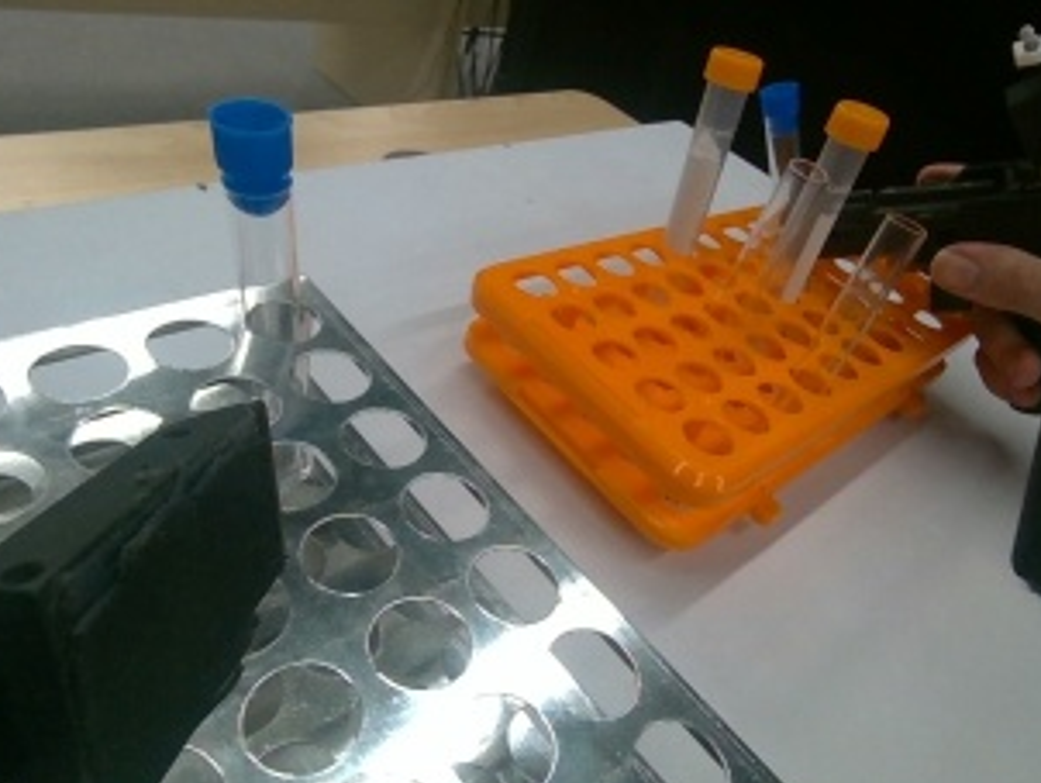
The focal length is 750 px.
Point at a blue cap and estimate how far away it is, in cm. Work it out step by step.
Position in the image: (249, 125)
Edge pixels: (251, 101), (251, 212)
Apparent size = 212 - 101 = 111 px
Actual size ~ 2.3 cm
Depth = focal length * actual size / apparent size = 750 * 2.3 / 111 = 15.5 cm
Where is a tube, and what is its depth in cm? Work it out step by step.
Position in the image: (732, 67)
Edge pixels: (669, 241), (739, 54)
Apparent size = sqrt((739 - 669)**2 + (241 - 54)**2) = 200 px
Actual size ~ 8.0 cm
Depth = focal length * actual size / apparent size = 750 * 8.0 / 200 = 30.0 cm
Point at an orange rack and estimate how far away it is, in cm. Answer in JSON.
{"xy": [673, 374], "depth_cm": 26.7}
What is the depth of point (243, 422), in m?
0.081
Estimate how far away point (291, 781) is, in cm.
11.3
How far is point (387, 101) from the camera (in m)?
1.908
